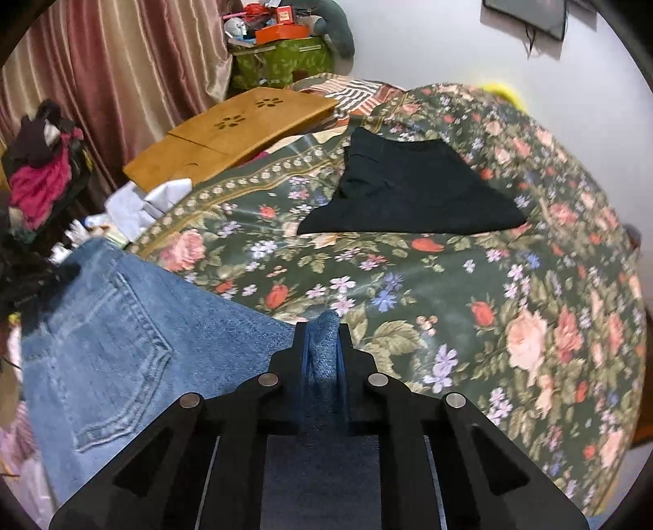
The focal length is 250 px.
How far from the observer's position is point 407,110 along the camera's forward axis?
43.6 cm

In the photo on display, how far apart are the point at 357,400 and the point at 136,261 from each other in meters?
0.208

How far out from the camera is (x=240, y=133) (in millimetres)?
483

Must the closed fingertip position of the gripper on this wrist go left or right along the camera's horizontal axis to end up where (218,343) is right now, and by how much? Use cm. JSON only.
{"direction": "left", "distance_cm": 5.8}

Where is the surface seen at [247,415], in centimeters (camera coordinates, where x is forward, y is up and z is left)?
(6.0, -4.0, 2.0)

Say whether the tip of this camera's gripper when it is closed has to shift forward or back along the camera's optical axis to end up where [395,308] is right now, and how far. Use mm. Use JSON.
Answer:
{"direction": "forward", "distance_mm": 30}

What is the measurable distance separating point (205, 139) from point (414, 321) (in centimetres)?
57.5

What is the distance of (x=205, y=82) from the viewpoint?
107.1 cm

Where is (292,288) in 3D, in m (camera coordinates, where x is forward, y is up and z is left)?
(0.180, -0.013, 0.019)

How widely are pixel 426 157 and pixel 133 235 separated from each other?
24.20 inches

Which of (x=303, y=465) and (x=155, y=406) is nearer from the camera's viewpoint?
(x=303, y=465)

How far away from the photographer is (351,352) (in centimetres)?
9.3

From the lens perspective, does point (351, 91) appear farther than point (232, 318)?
Yes

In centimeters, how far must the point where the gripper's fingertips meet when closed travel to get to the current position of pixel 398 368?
5.1

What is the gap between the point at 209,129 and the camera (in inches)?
20.10

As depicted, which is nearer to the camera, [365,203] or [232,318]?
[232,318]

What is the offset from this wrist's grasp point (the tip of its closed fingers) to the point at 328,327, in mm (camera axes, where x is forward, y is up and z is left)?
(-17, 11, -3)

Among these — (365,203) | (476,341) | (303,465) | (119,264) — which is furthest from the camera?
(365,203)

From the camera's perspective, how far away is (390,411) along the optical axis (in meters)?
0.062

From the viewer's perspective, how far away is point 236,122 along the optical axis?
20.33 inches

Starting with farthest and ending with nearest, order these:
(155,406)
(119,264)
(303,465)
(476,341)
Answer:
(119,264) → (476,341) → (155,406) → (303,465)

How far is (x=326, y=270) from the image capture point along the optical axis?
0.186 m

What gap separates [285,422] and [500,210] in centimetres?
30.5

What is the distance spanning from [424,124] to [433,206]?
10.13 inches

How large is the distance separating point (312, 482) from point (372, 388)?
57 millimetres

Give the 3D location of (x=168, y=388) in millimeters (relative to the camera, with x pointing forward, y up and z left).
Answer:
(112, -67, 85)

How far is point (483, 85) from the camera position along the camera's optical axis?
80.1 centimetres
